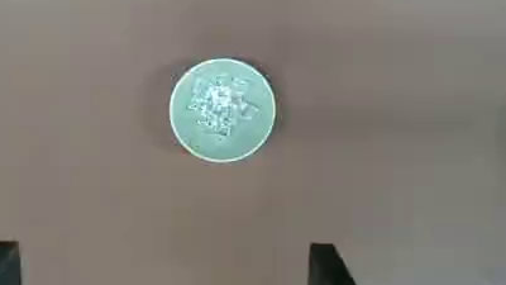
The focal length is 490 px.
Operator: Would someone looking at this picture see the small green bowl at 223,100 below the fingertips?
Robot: no
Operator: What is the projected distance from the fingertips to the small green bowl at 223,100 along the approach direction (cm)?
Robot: 42.0
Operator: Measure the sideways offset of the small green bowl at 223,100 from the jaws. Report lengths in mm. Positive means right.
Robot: 36
